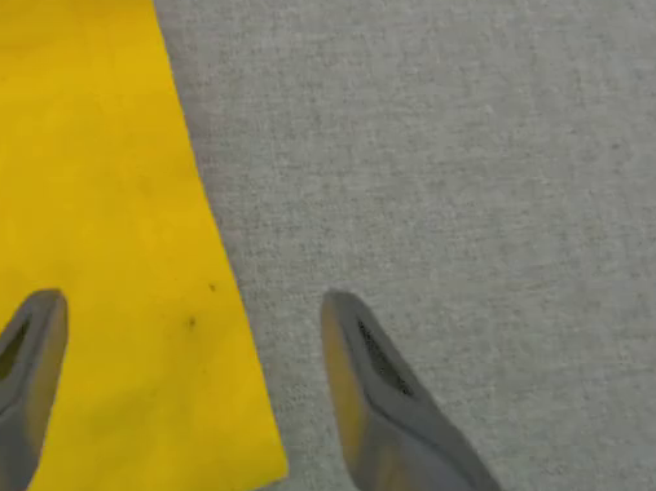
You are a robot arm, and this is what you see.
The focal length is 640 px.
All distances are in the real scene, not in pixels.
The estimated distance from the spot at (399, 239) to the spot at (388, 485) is 7.9 cm.
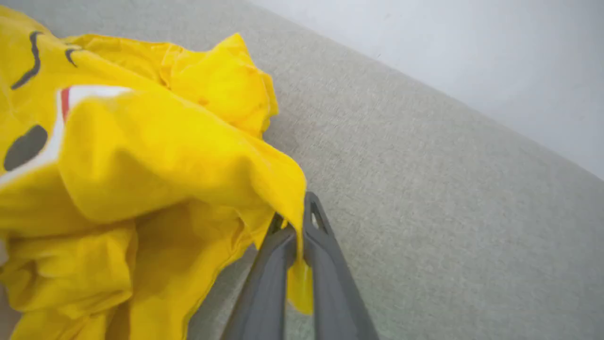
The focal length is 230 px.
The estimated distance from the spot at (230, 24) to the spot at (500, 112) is 43.7 cm.
